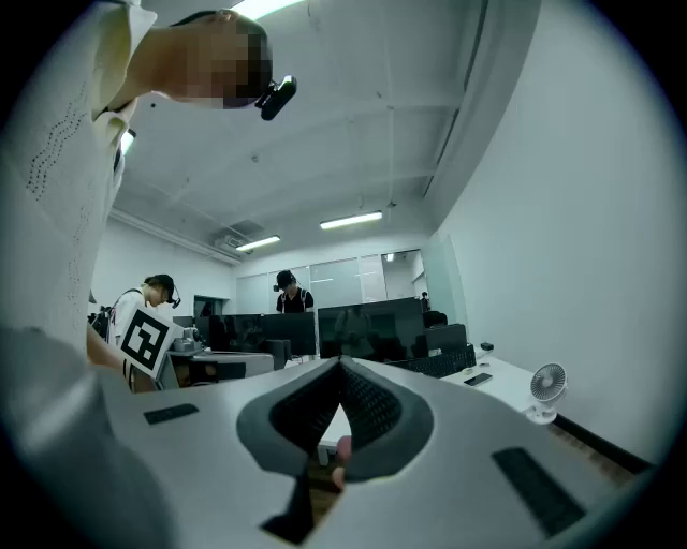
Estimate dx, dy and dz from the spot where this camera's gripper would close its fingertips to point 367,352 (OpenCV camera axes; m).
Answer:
(0.146, 0.370, 0.738)

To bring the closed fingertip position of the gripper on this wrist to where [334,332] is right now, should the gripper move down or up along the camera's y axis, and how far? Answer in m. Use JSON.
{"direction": "down", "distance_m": 0.278}

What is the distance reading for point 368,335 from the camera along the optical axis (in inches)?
34.34

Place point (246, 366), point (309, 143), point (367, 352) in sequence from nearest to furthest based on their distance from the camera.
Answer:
point (246, 366)
point (367, 352)
point (309, 143)

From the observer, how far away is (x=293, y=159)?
7.385 ft

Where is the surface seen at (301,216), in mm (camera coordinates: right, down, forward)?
(-1025, -1491, 3795)

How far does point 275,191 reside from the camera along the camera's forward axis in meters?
2.88

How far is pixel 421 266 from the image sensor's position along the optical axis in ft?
11.07

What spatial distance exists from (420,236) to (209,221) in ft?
15.99

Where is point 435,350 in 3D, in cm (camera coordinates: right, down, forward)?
(53.1, 42.4, 80.6)

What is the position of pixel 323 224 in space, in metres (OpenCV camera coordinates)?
(-0.358, -0.978, 2.966)

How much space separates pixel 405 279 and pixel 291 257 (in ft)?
8.93

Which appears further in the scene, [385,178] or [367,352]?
[385,178]

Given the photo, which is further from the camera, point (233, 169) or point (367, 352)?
point (233, 169)

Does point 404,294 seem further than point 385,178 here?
Yes

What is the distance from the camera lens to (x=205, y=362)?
14.1 centimetres

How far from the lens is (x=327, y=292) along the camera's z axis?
3.53 meters

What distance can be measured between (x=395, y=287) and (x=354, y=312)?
269.2 centimetres

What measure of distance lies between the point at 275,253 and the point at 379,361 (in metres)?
3.87

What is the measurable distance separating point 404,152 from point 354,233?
195.6 centimetres

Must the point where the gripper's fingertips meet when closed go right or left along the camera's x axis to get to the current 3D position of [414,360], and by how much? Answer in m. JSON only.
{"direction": "right", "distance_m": 0.380}

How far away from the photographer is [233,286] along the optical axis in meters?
4.08

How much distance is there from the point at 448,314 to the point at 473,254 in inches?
45.02

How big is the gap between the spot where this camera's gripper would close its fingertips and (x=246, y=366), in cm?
13.6

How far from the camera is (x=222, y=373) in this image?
0.15 meters

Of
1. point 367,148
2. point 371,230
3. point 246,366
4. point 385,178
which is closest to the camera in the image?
point 246,366

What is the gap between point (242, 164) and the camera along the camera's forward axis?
2068 mm
